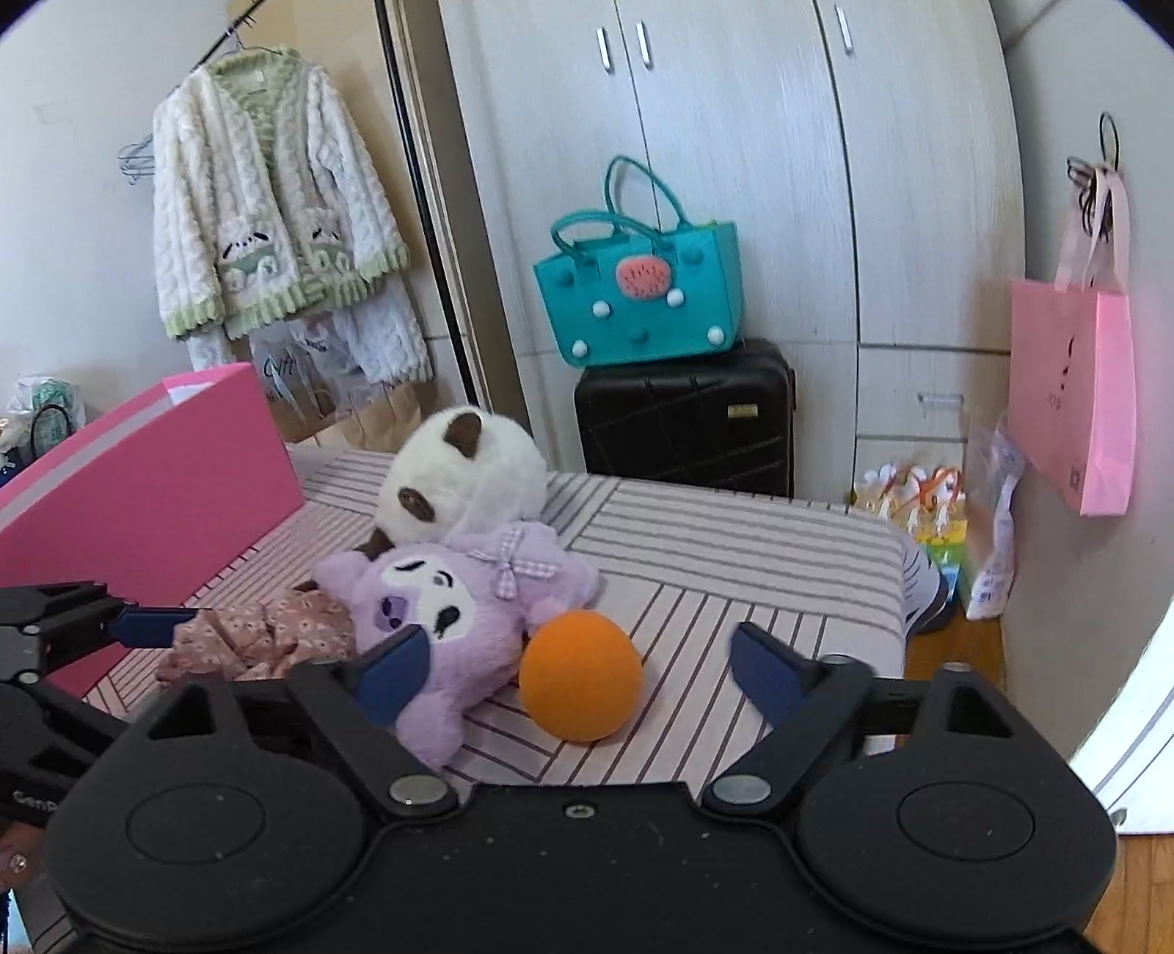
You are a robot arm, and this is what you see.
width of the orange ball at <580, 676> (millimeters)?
39 millimeters
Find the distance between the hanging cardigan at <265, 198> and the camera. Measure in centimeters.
83.7 centimeters
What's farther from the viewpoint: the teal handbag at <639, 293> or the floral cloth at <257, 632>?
The teal handbag
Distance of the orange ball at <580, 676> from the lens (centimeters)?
16.0 centimeters
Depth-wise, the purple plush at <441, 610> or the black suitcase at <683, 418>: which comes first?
The purple plush
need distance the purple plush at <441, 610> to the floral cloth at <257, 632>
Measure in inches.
3.1 inches
